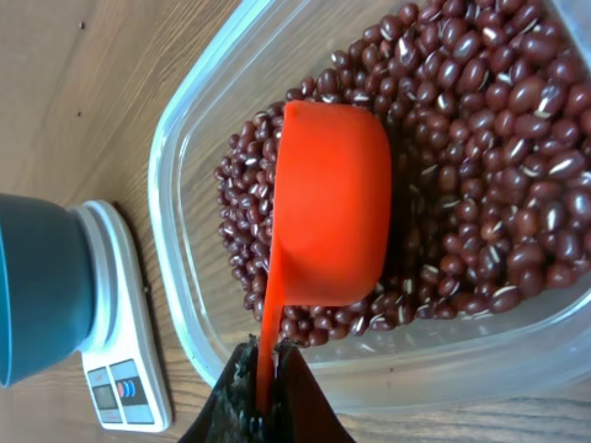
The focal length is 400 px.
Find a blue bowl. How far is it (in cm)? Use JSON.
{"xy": [36, 266], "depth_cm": 29.4}
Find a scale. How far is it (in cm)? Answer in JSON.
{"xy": [128, 393], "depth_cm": 34.8}
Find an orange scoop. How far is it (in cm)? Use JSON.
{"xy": [331, 204], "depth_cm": 10.3}
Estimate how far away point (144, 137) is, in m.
0.35
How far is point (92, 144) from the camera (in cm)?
44.5
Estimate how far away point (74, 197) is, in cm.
50.5
